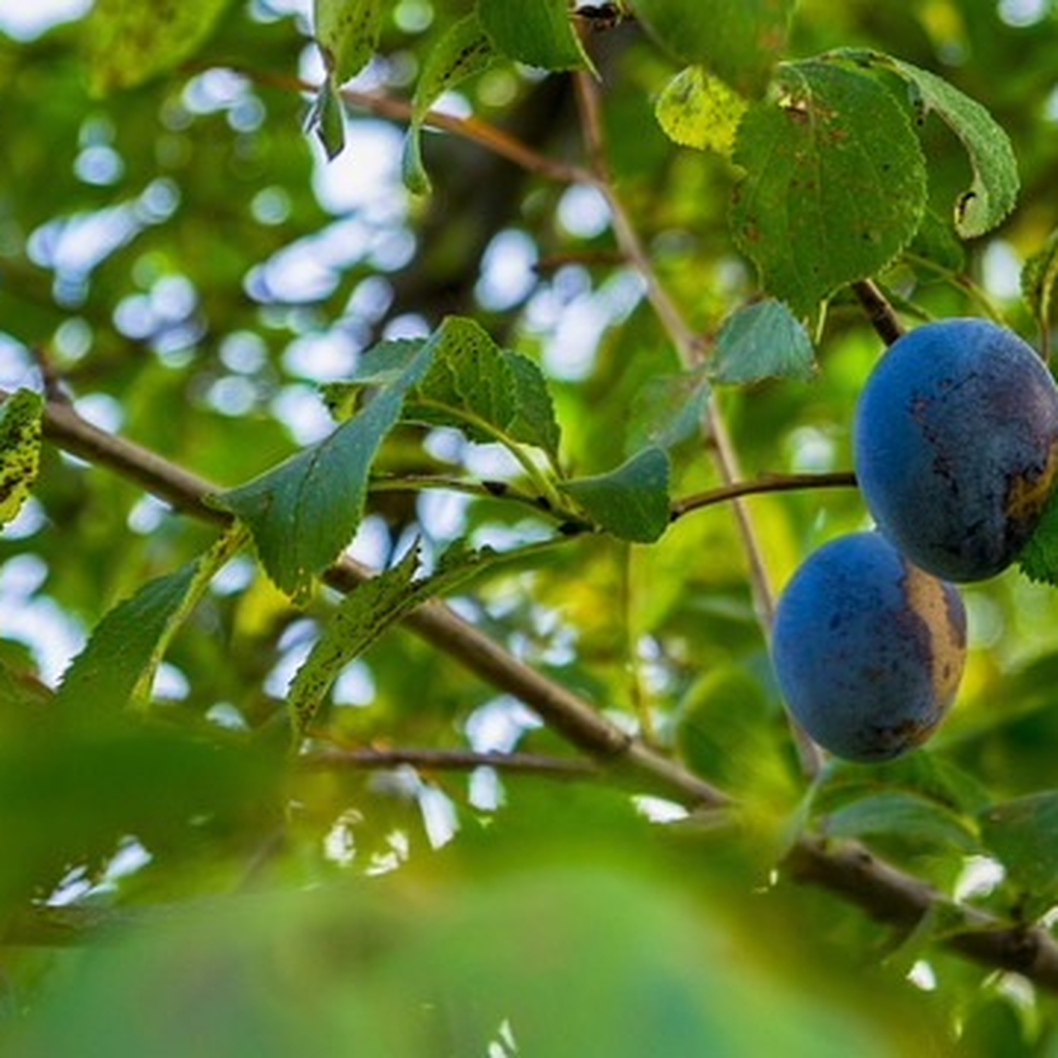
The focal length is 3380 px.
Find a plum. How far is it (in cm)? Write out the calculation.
Location: (959, 445)
Edge pixels: (956, 580), (959, 321)
Span in the image = sqrt((959 - 956)**2 + (580 - 321)**2) = 259 px
Actual span ~ 3.9 cm
Distance = focal length * actual span / span in the image = 3380 * 3.9 / 259 = 50.9 cm
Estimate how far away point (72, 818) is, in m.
0.33
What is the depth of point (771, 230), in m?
0.51
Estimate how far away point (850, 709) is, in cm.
56.2
